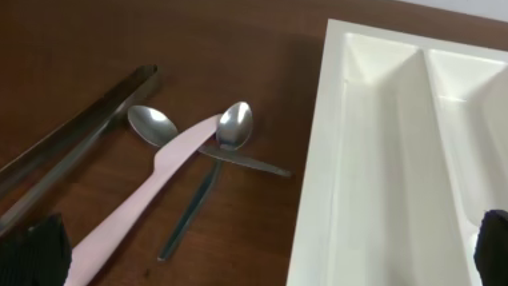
- down or up in the image to bring the gripper closer to the pink knife at <92, 253>? Answer in JSON.
- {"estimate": "down"}
- From the camera's view, to reach the pink knife at <92, 253>, which way must the spoon at <238, 120> travel horizontally? Answer in JSON.
- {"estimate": "left"}
- To get the pink knife at <92, 253> to the spoon at <238, 120>, which way does it have to go in the frame: down or up? Answer in JSON.
- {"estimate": "up"}
